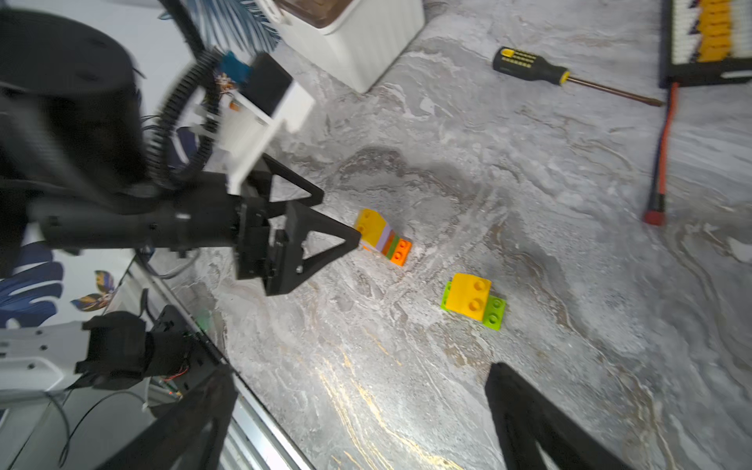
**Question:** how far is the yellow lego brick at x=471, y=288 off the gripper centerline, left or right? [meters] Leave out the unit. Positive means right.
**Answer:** +0.088

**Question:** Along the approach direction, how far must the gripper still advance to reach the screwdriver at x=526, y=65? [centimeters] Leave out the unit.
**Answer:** 34.2

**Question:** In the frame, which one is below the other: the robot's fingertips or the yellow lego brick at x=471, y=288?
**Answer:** the robot's fingertips

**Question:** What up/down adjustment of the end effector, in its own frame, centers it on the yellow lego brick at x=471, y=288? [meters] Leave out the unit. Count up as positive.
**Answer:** -0.051

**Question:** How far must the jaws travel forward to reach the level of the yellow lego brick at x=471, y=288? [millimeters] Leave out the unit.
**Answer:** 116

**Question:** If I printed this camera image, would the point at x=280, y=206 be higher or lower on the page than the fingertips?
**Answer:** higher

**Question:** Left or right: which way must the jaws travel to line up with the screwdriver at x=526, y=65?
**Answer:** right

